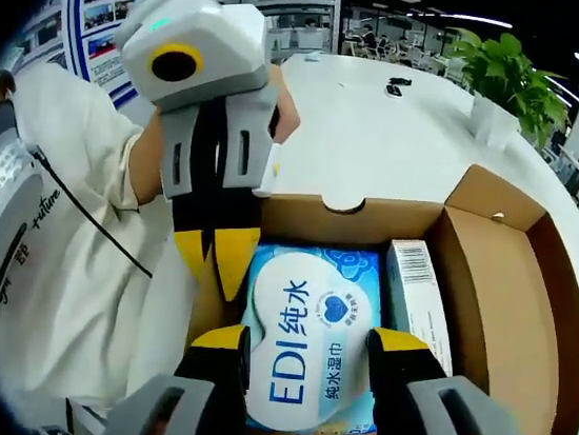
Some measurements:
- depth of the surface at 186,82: 4 inches
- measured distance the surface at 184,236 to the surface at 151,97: 3 inches
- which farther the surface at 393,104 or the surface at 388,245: The surface at 393,104
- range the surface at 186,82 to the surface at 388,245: 7 inches
